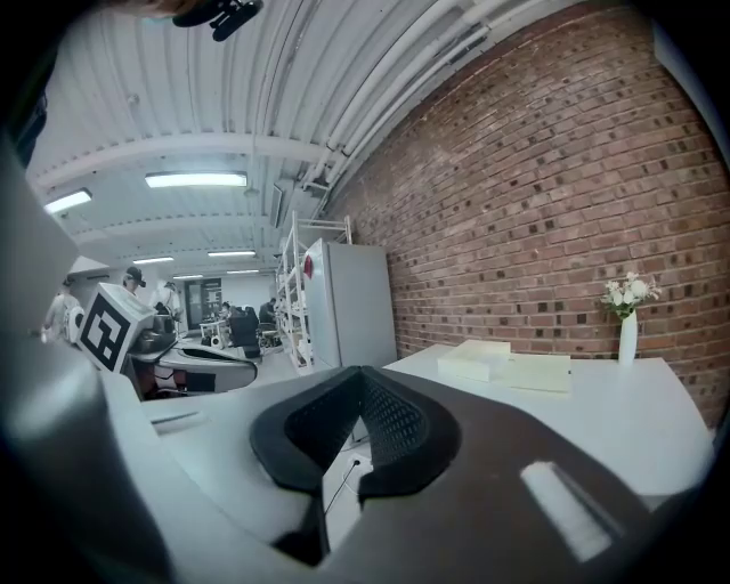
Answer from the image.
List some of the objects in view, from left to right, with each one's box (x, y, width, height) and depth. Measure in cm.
black office chair: [229, 313, 32, 46], 288.8 cm
white metal shelf: [276, 211, 76, 163], 233.8 cm
white refrigerator: [303, 240, 94, 131], 115.5 cm
pale yellow box: [437, 340, 74, 42], 70.1 cm

